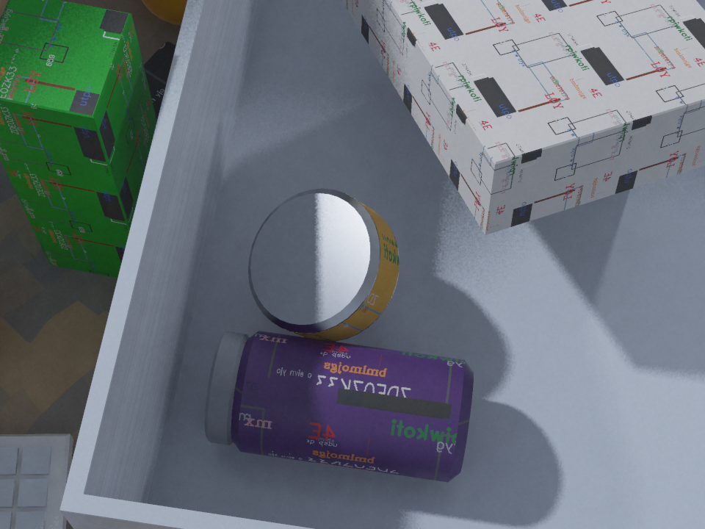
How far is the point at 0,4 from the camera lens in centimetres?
90.4

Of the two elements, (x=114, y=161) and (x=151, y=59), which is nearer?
(x=114, y=161)

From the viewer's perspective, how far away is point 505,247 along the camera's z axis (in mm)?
822

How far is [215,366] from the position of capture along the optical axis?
28.09 inches

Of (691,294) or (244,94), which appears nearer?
(691,294)

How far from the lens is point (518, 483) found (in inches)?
29.74

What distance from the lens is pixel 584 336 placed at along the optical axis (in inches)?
31.33

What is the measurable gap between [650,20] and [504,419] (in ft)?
0.813

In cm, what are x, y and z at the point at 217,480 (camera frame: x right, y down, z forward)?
(-7.9, 12.6, 75.4)

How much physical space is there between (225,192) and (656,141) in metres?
0.283

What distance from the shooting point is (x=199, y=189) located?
76.3 cm

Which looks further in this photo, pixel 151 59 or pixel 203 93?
pixel 151 59

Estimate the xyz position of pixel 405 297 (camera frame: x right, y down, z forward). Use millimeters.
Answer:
(33, 21, 806)

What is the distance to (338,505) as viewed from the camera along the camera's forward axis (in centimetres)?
74.9

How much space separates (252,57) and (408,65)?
17.4 centimetres

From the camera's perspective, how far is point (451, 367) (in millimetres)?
719

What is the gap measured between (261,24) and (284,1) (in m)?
0.026

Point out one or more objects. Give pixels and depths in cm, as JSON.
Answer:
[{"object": "jar", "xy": [340, 404], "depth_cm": 70.4}, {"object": "box", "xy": [74, 127], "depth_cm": 64.7}]
